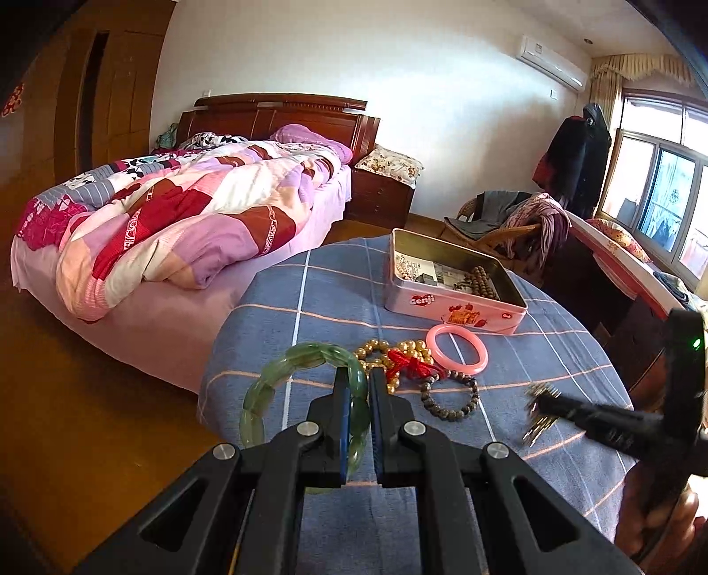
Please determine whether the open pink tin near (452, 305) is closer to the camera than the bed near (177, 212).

yes

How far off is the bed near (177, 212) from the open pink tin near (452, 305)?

My estimate is 754 mm.

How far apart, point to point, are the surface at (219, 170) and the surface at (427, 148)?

Straight line: 2008 mm.

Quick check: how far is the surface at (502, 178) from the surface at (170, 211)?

Looks like 2703 mm.

